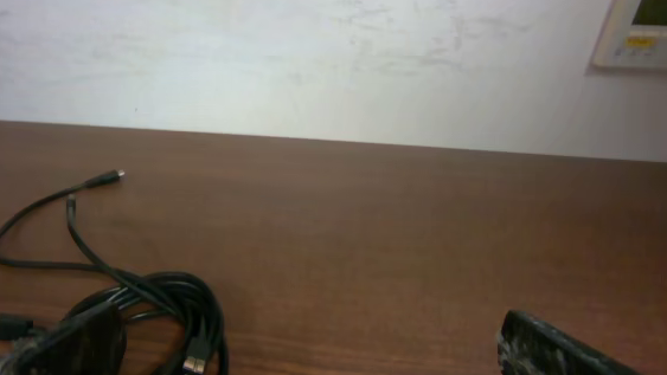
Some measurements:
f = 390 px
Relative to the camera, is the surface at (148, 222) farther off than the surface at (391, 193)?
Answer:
no
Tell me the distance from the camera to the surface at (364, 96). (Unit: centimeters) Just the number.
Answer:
60.5
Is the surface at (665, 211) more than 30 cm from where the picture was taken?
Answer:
yes
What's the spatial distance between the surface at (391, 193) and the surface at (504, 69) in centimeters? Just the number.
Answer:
26.7
